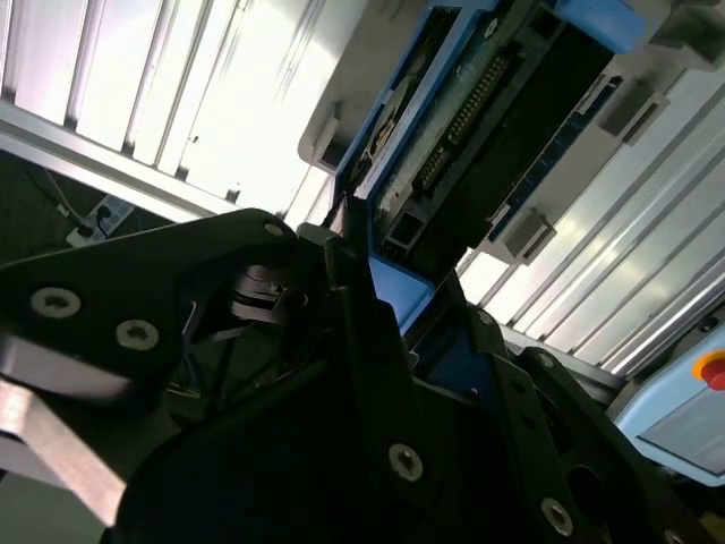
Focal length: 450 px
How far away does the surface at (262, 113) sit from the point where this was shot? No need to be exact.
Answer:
approx. 12 in
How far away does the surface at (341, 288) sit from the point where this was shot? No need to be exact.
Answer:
approx. 4 in
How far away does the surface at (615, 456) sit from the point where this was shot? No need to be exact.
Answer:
approx. 4 in
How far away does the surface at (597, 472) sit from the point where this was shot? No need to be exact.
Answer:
approx. 4 in
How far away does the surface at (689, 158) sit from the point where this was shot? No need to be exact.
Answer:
approx. 14 in
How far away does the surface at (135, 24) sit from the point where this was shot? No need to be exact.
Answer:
approx. 11 in
